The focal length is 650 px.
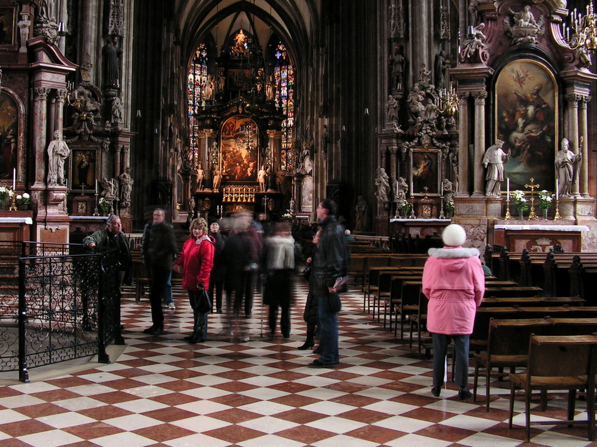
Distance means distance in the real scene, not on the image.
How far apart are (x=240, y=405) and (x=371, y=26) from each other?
26831mm

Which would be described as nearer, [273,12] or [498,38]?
[498,38]

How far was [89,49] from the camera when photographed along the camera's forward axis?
22.0m

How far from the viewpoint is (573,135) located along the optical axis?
16.2m

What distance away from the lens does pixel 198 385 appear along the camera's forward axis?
21.0 feet

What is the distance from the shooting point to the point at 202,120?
6082 cm

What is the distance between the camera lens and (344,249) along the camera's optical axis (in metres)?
7.29

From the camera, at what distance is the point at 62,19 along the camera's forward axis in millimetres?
15636

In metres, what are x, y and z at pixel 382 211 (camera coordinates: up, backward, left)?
(0.47, -25.71, -3.34)

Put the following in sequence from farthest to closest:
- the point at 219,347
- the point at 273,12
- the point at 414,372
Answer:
1. the point at 273,12
2. the point at 219,347
3. the point at 414,372

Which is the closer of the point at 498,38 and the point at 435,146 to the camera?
the point at 498,38

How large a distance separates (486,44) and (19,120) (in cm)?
1109

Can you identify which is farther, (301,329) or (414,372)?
(301,329)

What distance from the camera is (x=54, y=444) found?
466cm

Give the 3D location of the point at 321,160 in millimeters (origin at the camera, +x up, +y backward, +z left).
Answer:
(3949, -40760, -1460)

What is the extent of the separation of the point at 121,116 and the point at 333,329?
60.7 feet

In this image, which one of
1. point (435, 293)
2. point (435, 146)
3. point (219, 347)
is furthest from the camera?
point (435, 146)

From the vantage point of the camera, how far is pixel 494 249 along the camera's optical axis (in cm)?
1356

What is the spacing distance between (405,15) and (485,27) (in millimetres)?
10219

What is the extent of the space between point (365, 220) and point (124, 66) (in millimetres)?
12189

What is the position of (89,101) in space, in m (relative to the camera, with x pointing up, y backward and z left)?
(4.13, -21.82, 7.05)

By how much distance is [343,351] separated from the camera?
8.25 meters

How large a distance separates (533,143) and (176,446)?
45.5 ft
